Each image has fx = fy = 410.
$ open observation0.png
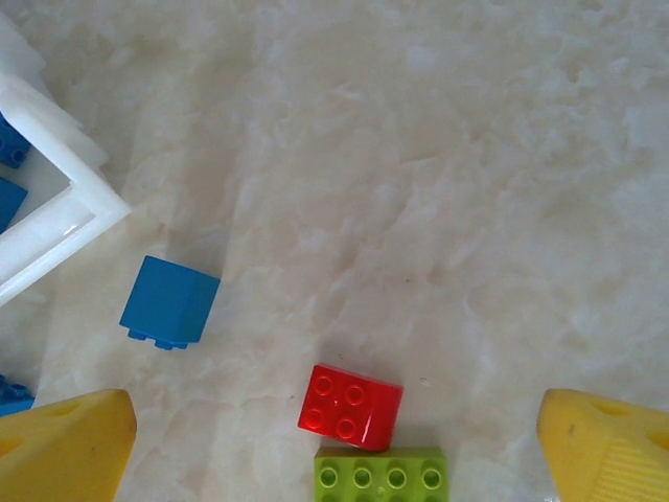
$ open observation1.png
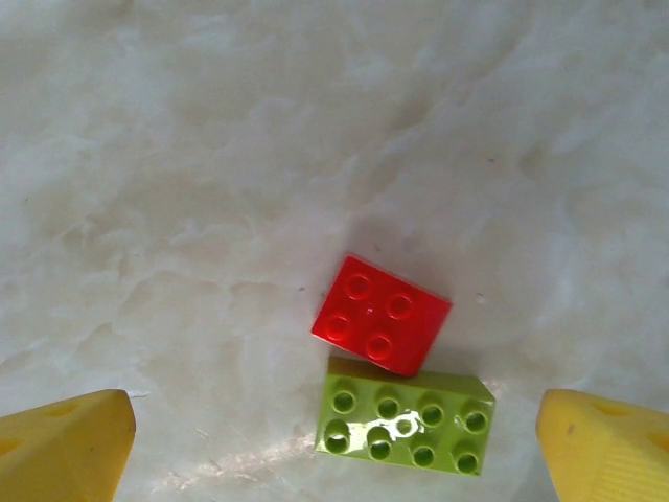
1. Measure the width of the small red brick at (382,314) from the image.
31mm
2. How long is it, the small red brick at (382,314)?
45mm
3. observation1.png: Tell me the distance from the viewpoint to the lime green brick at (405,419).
150mm
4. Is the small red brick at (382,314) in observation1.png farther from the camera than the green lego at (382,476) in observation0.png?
no
